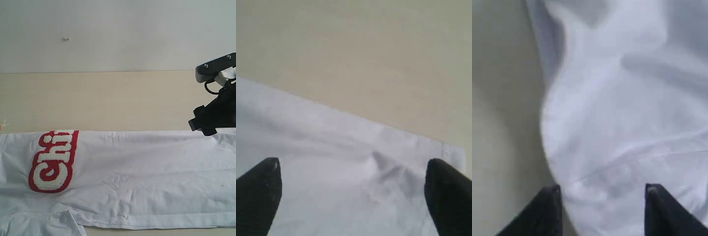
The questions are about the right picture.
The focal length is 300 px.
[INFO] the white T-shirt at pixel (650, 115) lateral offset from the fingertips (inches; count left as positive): -1.4
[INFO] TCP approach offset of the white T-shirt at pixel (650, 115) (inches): 4.2
